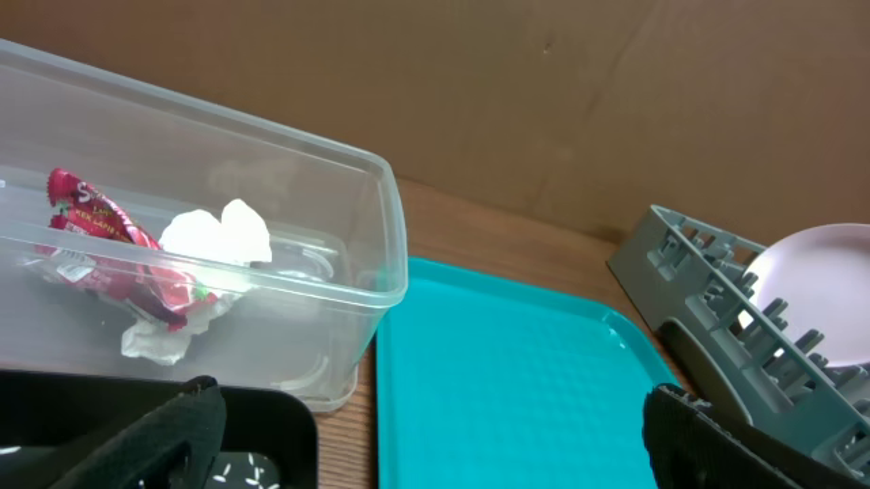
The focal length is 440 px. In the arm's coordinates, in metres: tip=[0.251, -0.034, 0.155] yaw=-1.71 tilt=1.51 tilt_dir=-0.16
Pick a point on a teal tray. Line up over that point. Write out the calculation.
Teal tray: pixel (521, 371)
Where the gripper would land: below the picture
Gap right in the picture ≈ 0.144 m
Gap up in the picture ≈ 0.207 m
Picture right, in the arm's axes = (cos(yaw), sin(yaw)) = (cos(-1.71), sin(-1.71)) = (-0.139, -0.990)
Picture up, in the arm's axes = (-sin(yaw), cos(yaw)) = (0.990, -0.139)
Move = gap right × picture right + gap up × picture up = 0.144 × (-0.139, -0.990) + 0.207 × (0.990, -0.139) = (0.185, -0.171) m
Goal = tip + move = (0.251, -0.034) + (0.185, -0.171) = (0.436, -0.205) m
Length of the move = √(0.185² + (-0.171)²) = 0.252 m
Lined up before the move (within 0.02 m)? 0.252 ≥ 0.02, so no
